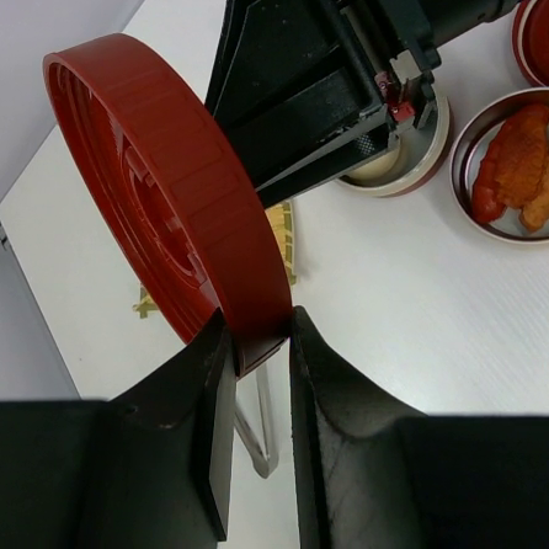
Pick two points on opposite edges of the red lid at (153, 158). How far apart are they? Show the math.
True span ≈ 9.6 cm
Edge pixels: (87, 42), (266, 356)
Apparent span = √((266 − 87)² + (356 − 42)²) = 361 px
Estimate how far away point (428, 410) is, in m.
0.033
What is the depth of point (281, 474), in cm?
50.1
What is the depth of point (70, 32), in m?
0.597
